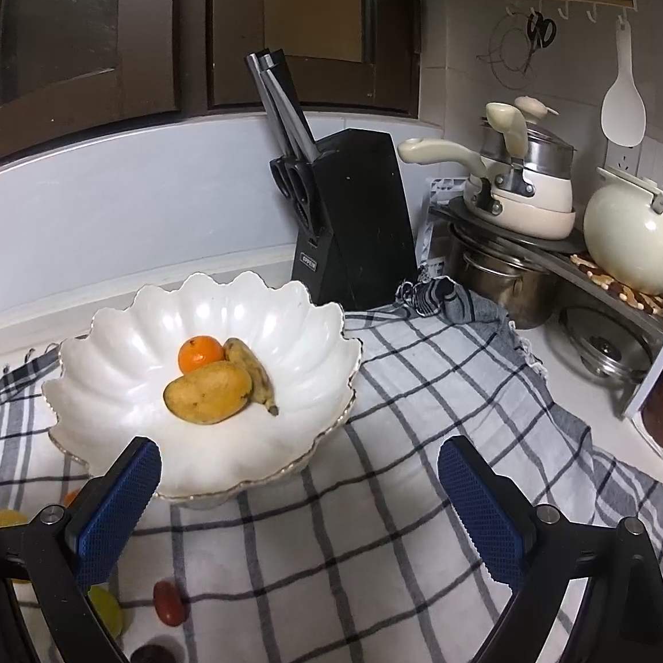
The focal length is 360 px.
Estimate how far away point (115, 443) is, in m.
0.275
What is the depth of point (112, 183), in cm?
36.4
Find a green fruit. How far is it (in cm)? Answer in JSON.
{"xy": [108, 609], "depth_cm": 14.7}
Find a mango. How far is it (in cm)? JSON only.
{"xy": [208, 392], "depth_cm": 28.4}
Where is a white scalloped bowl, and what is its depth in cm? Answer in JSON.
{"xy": [122, 345], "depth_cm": 35.7}
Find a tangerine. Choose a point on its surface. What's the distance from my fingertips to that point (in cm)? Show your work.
Where the fingertips would meet: pixel (301, 435), depth ≈ 12.9 cm
Tangerine: pixel (200, 353), depth ≈ 33.0 cm
Ahead = object depth - fingertip depth = 33.0 - 12.9 = 20.1 cm
Right of the fingertips ≈ -9.4 cm
Down from the fingertips ≈ -2.1 cm
Total distance = √(ahead² + right² + down²) = √(20.1² + (-9.4)² + (-2.1)²) = 22.3 cm
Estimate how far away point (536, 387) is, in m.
0.325
